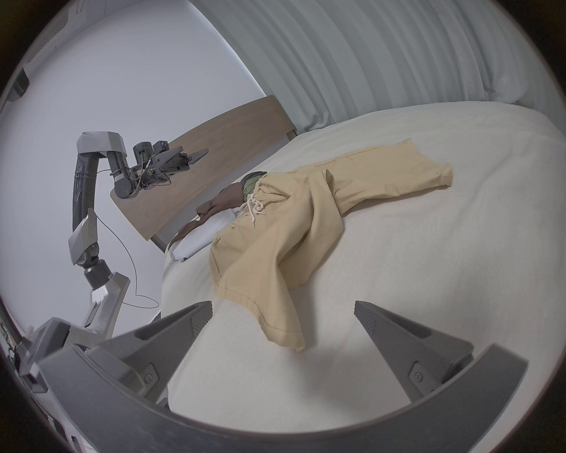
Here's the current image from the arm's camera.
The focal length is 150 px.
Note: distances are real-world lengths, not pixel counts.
how far between point <280, 124> and point <282, 242> Approx. 55.9 inches.
Who's farther from the camera here, point <368, 106> or point <402, 211>? Point <368, 106>.
Who's closer to the camera, point <282, 242> or point <353, 195>? Point <282, 242>.
Which one is less deep in the scene, point <280, 124> or point <401, 193>? Point <401, 193>.
If I'm looking through this camera, how far away is point <328, 209>? Approx. 7.3 inches.
What's the spatial distance between point <401, 193> and point <353, 195>? Approx. 2.6 inches.
